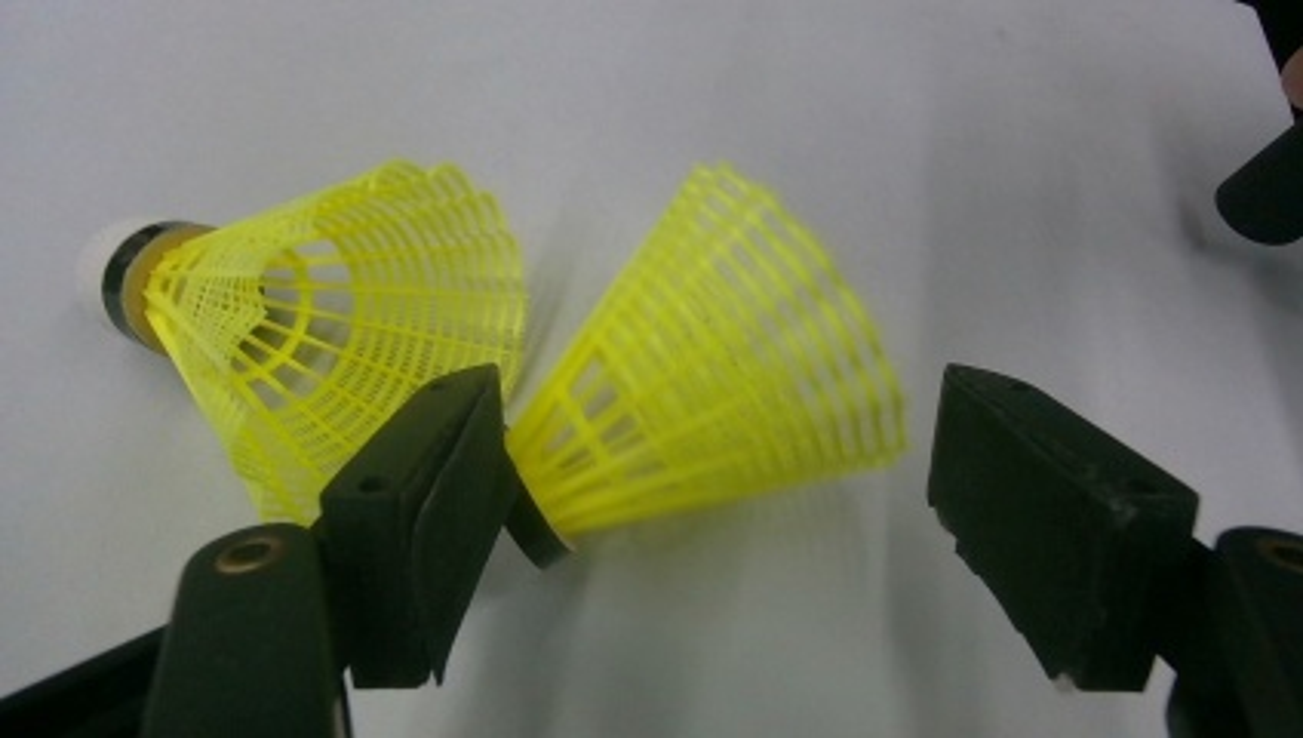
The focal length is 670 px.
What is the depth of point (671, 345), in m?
0.108
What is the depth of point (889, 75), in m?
0.223
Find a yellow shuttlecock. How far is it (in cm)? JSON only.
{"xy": [717, 398], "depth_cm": 10.6}
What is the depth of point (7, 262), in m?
0.149
